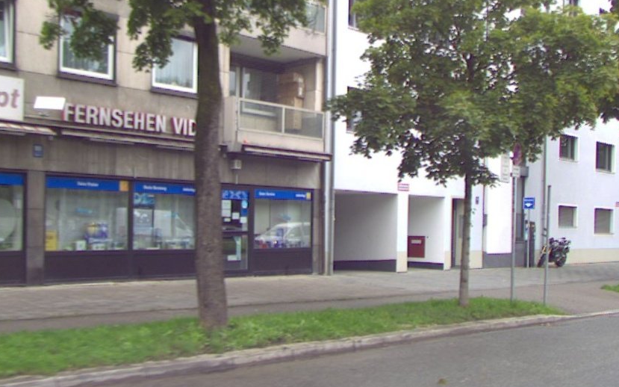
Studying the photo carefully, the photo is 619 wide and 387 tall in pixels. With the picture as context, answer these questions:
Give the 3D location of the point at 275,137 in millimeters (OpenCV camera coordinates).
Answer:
(-895, -1350, 18910)

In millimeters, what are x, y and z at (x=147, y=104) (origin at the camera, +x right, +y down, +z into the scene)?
(-3638, -1928, 16465)

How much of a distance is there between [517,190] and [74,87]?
1946 cm

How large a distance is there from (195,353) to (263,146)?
10153 millimetres

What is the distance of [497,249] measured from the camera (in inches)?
1117

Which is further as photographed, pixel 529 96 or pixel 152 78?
pixel 152 78

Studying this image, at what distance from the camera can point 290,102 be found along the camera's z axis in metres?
20.7

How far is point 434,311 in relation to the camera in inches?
505

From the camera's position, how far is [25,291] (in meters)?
13.1

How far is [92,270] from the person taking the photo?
1546 centimetres

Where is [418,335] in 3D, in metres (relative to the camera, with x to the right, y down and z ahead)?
(1.62, 2.06, 11.28)

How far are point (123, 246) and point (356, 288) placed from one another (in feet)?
17.5

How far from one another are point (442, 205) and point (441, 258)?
5.55 feet

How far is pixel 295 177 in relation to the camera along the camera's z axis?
65.4ft

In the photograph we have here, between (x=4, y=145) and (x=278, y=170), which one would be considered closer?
(x=4, y=145)

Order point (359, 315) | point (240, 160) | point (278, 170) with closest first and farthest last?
point (359, 315), point (240, 160), point (278, 170)

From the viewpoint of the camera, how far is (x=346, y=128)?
21.4 metres

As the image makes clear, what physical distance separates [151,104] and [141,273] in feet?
12.0

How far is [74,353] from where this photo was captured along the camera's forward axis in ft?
25.2

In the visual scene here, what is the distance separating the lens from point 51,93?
14.8 meters

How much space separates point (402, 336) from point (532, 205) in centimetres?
1888

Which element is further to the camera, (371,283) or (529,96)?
(371,283)

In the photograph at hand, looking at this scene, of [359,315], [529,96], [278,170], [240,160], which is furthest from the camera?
[278,170]
